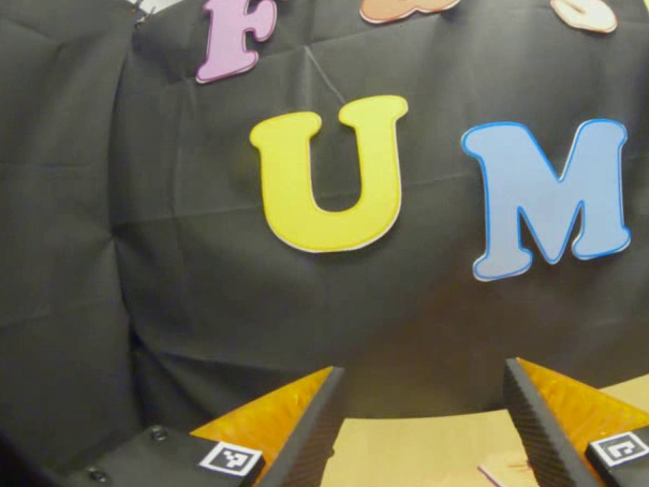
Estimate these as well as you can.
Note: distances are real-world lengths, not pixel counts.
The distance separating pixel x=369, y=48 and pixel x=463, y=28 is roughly 23.7 cm.
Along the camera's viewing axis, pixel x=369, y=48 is 68.2 cm out.
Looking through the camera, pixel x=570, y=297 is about 57.2 cm away.
